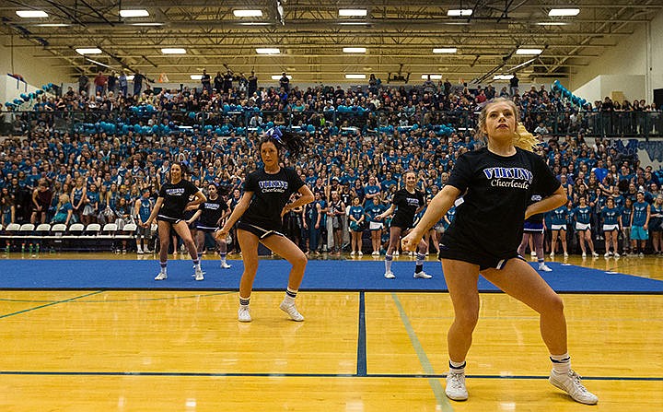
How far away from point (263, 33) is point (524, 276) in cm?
2757

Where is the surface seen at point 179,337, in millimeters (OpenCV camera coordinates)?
(-1412, 1220, 5375)

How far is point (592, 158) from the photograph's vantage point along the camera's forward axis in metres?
20.5

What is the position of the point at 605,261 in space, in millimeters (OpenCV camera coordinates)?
(7326, 1478, 15516)

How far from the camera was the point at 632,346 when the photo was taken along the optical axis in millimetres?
5086

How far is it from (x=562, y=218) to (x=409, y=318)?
12805 millimetres

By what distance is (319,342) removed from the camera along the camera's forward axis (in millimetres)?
5227

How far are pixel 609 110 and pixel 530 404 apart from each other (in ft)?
70.2

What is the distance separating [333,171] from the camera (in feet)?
64.1

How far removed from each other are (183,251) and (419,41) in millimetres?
19405

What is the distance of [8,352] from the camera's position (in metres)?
4.77

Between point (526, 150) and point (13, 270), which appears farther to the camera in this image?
point (13, 270)

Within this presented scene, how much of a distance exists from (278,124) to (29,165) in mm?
9101

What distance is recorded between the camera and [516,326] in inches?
235

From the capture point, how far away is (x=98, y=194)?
1942 centimetres

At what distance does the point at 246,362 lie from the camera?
4.49 meters

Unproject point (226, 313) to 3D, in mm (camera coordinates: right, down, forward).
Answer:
(-1217, 1254, 6754)

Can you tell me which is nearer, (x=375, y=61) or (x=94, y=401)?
(x=94, y=401)

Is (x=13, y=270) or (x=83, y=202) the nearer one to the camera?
(x=13, y=270)

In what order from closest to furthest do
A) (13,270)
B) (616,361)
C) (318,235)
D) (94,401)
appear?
(94,401) < (616,361) < (13,270) < (318,235)

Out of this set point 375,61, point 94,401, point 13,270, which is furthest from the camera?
point 375,61

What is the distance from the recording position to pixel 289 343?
5.21m

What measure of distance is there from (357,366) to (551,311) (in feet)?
4.85
